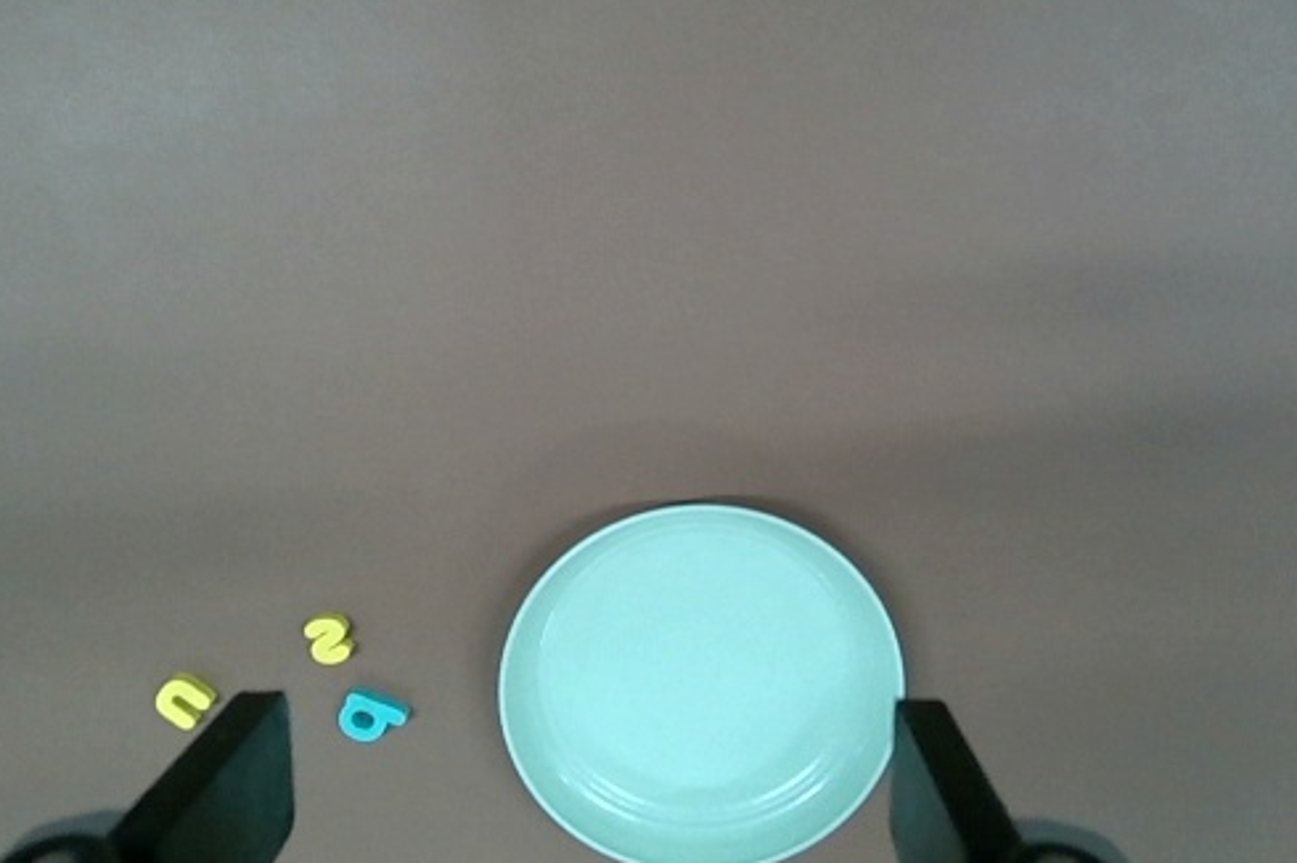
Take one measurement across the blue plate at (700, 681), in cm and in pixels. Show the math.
Physical size ≈ 19.6 cm
Opposite edges: (501, 690), (901, 690)
Size in the image = 901 - 501 = 400 px
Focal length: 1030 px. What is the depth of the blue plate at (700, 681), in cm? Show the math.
Depth = focal length × physical size / size in the image = 1030 × 19.6 / 400 = 50.5 cm
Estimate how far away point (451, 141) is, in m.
0.47
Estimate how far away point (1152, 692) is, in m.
0.53
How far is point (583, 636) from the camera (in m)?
0.51
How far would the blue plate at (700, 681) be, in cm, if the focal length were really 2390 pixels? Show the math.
Depth = focal length × physical size / size in the image = 2390 × 19.6 / 400 = 117.1 cm
